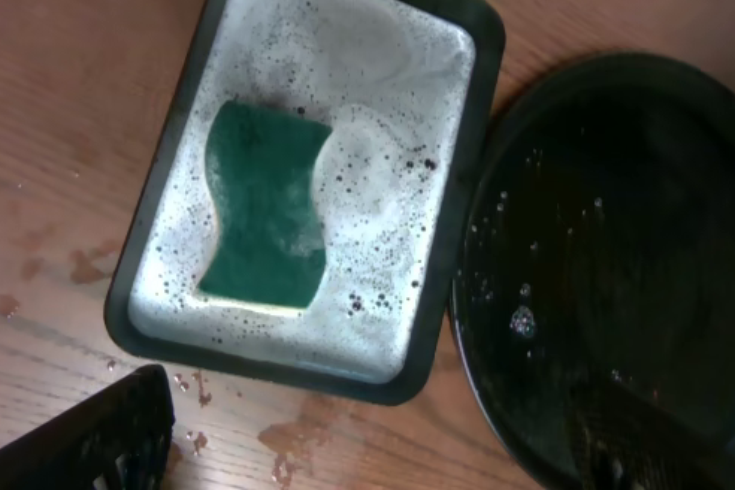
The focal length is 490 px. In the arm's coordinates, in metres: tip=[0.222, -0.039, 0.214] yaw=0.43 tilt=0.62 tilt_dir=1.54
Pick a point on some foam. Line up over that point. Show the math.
Foam: at (366, 88)
Spot straight below the gripper: (264, 307)
Gap right in the picture: about 0.065 m
Gap up in the picture: about 0.144 m
Picture right, in the arm's axes = (cos(yaw), sin(yaw)) = (cos(0.43), sin(0.43)) = (0.909, 0.417)
Picture up, in the arm's axes = (-sin(yaw), cos(yaw)) = (-0.417, 0.909)
Move = gap right * picture right + gap up * picture up = 0.065 * (0.909, 0.417) + 0.144 * (-0.417, 0.909) = (-0.001, 0.158) m
New position = tip + move = (0.222, -0.039) + (-0.001, 0.158) = (0.221, 0.119) m
Distance to move = sqrt((-0.001)^2 + 0.158^2) = 0.158 m
Lined up to begin with (within 0.02 m)? 0.158 >= 0.02, so no
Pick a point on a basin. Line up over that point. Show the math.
Basin: at (463, 177)
Spot straight below the gripper: (264, 307)
Gap right in the picture: about 0.136 m
Gap up in the picture: about 0.088 m
Picture right, in the arm's axes = (cos(yaw), sin(yaw)) = (cos(0.43), sin(0.43)) = (0.909, 0.417)
Picture up, in the arm's axes = (-sin(yaw), cos(yaw)) = (-0.417, 0.909)
Move = gap right * picture right + gap up * picture up = 0.136 * (0.909, 0.417) + 0.088 * (-0.417, 0.909) = (0.087, 0.137) m
New position = tip + move = (0.222, -0.039) + (0.087, 0.137) = (0.309, 0.098) m
Distance to move = sqrt(0.087^2 + 0.137^2) = 0.162 m
Lined up to begin with (within 0.02 m)? 0.162 >= 0.02, so no
